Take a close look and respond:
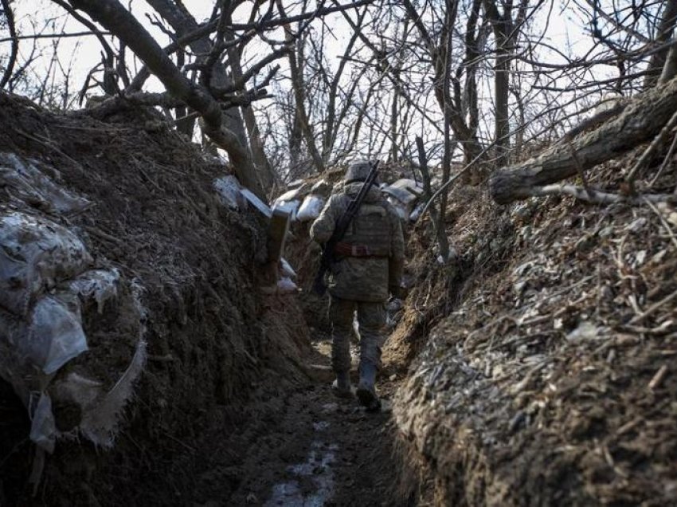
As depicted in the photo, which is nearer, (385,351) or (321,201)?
(385,351)

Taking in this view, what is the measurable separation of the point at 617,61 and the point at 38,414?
421 centimetres

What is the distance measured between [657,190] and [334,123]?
11.7m

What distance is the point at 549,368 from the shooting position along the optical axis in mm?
2537

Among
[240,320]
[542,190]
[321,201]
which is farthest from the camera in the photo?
[321,201]

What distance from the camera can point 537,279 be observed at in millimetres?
3357

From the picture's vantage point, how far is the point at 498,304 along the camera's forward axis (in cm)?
348

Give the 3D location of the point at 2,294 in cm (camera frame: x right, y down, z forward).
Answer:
(-148, 18, 271)

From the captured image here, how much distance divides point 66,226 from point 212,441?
1.66m

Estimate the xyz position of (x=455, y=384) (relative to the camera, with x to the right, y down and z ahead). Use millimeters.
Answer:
(569, 639, 3006)

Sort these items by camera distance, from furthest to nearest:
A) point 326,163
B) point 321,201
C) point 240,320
point 326,163
point 321,201
point 240,320

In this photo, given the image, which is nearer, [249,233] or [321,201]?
[249,233]

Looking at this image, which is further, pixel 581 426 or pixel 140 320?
pixel 140 320

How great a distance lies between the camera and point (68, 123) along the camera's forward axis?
15.9 ft

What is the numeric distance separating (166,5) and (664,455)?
839cm

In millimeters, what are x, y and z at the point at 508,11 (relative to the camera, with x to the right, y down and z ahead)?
(1834, -2606, 6645)

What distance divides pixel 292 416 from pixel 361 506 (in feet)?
5.21

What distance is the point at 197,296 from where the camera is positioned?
4.26 m

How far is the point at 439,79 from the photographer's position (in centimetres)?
640

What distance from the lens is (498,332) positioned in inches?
123

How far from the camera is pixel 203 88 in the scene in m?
6.09

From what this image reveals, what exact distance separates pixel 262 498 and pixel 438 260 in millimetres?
3067

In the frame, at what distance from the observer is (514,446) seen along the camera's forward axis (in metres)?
2.29
